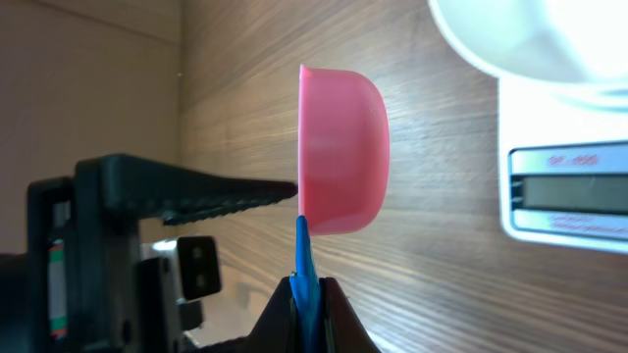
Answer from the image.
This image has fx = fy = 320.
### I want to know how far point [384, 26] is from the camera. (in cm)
around 31.7 centimetres

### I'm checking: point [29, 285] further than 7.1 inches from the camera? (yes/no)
no

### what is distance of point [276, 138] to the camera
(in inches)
around 17.9 inches

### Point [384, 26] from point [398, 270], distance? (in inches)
around 9.4 inches

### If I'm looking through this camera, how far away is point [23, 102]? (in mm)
around 582 millimetres

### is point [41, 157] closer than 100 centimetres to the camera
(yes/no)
yes

